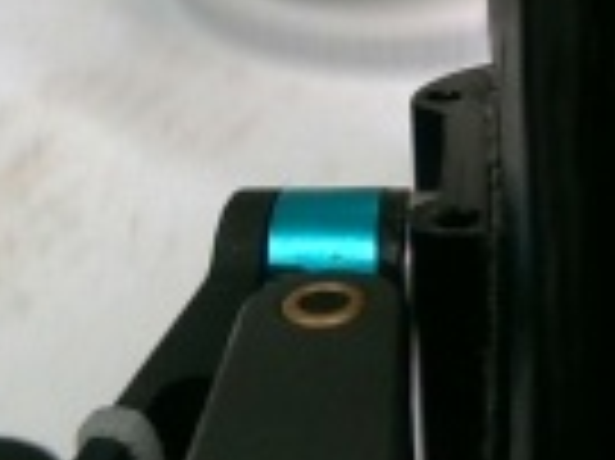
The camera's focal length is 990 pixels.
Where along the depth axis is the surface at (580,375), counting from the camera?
It's 6.3cm away.
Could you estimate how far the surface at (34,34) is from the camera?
About 34.5cm from the camera.
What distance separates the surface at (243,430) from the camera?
The surface at (243,430) sits about 6.6cm away.
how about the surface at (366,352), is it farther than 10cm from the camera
nope
